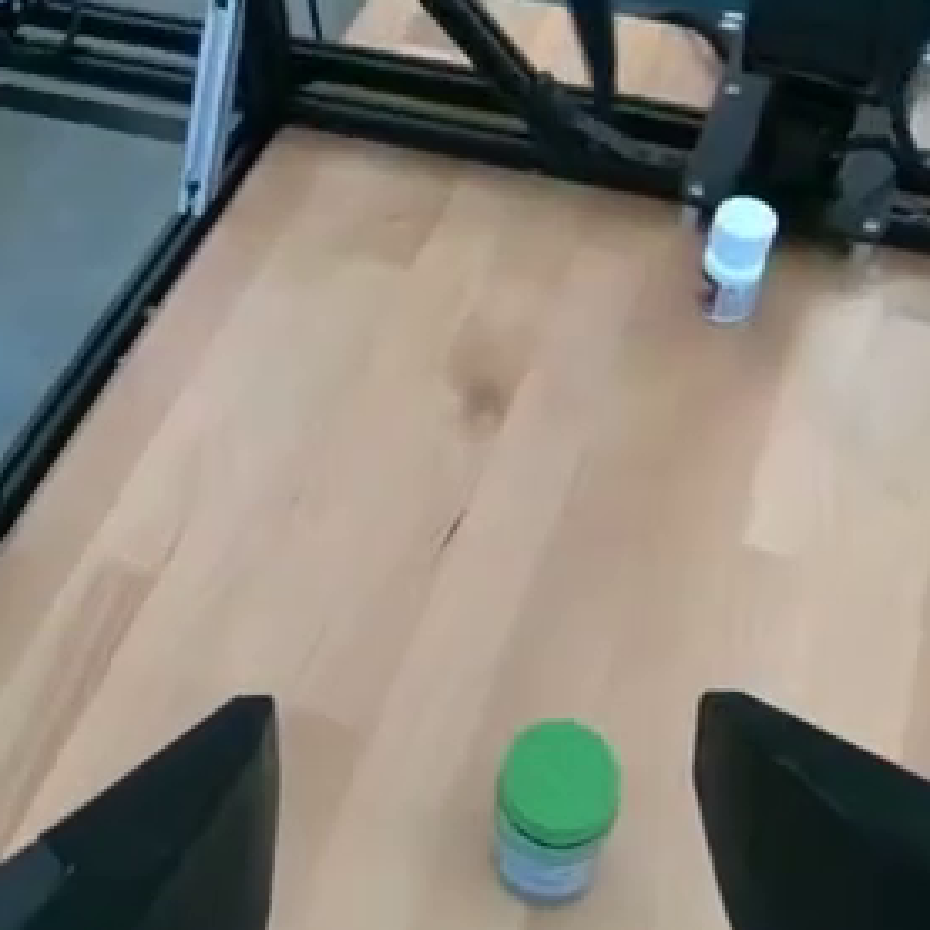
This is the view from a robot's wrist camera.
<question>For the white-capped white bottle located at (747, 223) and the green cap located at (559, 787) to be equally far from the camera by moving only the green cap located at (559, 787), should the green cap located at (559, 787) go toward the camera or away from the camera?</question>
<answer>Away from the camera.</answer>
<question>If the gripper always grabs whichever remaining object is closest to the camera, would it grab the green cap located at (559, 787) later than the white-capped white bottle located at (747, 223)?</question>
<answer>No.</answer>
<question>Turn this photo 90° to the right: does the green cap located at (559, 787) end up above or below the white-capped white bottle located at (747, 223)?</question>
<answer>Above.</answer>
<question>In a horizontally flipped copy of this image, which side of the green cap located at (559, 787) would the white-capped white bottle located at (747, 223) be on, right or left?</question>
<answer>Left.</answer>
